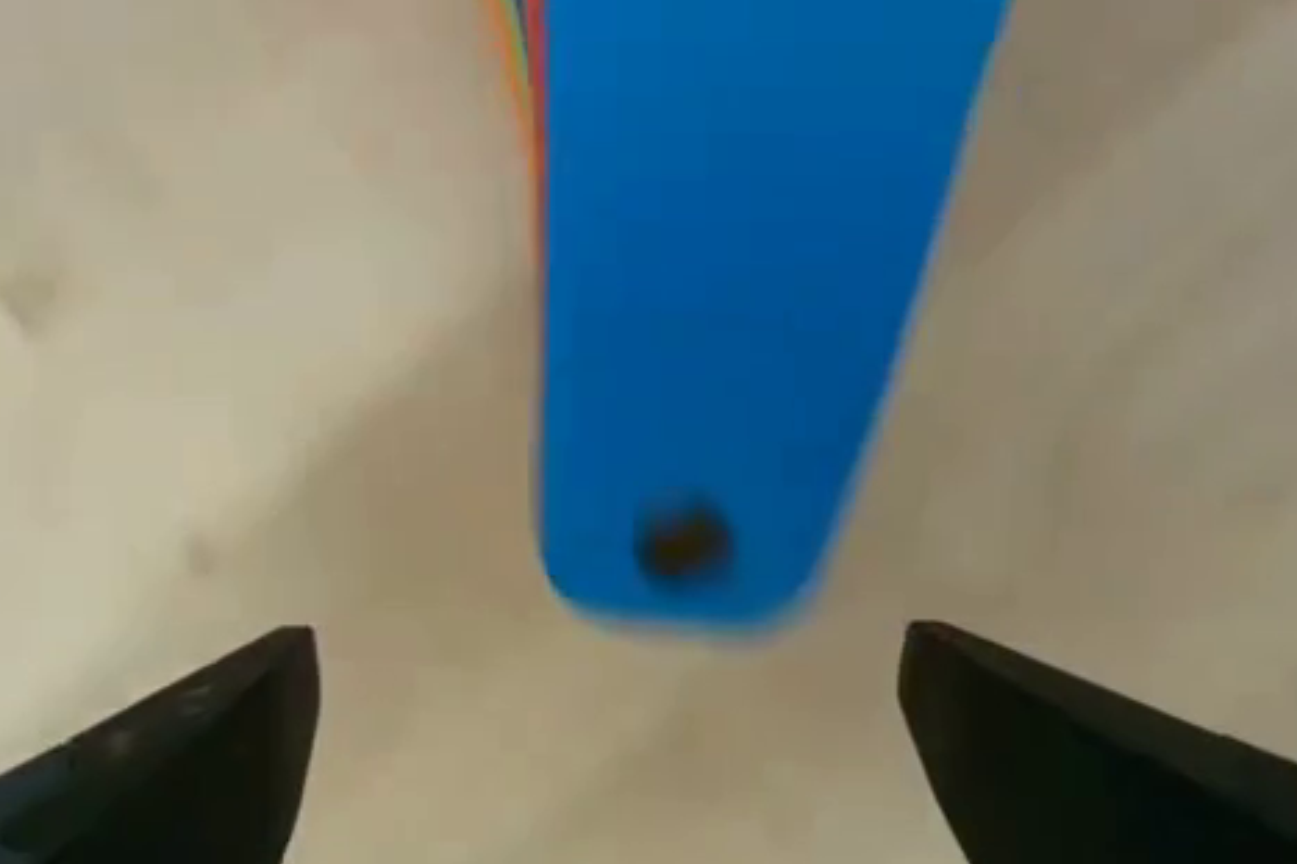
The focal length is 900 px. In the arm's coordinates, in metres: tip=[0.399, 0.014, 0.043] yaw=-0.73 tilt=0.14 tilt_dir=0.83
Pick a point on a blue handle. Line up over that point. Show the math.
Blue handle: at (754, 304)
Spot straight below the gripper: (595, 564)
Error right in the image ≈ 0.009 m
Error up in the image ≈ 0.042 m
Image right, in the arm's axes = (cos(yaw), sin(yaw)) = (cos(-0.73), sin(-0.73)) = (0.745, -0.667)
Image up, in the arm's axes = (-sin(yaw), cos(yaw)) = (0.667, 0.745)
Move = error right · image right + error up · image up = 0.009 · (0.745, -0.667) + 0.042 · (0.667, 0.745) = (0.035, 0.025) m
New position = tip + move = (0.399, 0.014) + (0.035, 0.025) = (0.434, 0.039) m
Distance to move = √(0.035² + 0.025²) = 0.043 m
Lined up before the move (within 0.02 m)? 0.043 ≥ 0.02, so no
